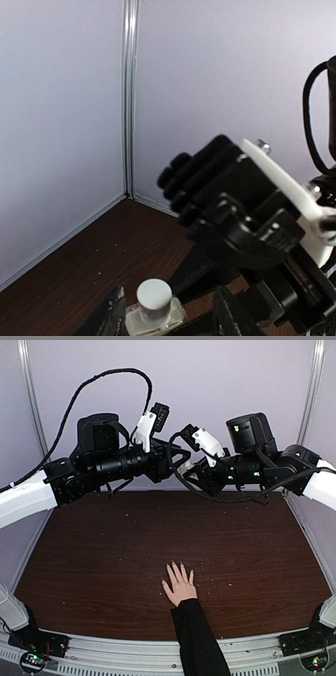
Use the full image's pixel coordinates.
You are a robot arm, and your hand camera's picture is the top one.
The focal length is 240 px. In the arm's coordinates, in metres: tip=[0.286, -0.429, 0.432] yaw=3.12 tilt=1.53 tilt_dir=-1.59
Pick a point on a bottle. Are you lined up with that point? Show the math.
Bottle: pixel (155, 310)
Where the gripper would land, going straight down: (169, 297)
Gap right in the picture ~ -0.007 m
Gap up in the picture ~ -0.004 m
Picture right, in the arm's axes = (cos(yaw), sin(yaw)) = (cos(3.12), sin(3.12)) = (-1.000, 0.022)
Picture up, in the arm's axes = (-sin(yaw), cos(yaw)) = (-0.022, -1.000)
Move = gap right * picture right + gap up * picture up = -0.007 * (-1.000, 0.022) + (-0.004) * (-0.022, -1.000) = (0.007, 0.004) m
New position = tip + move = (0.286, -0.429) + (0.007, 0.004) = (0.293, -0.425) m
Distance to move = sqrt(0.007**2 + 0.004**2) = 0.008 m
Lined up (within 0.02 m)? 0.008 < 0.02, so yes
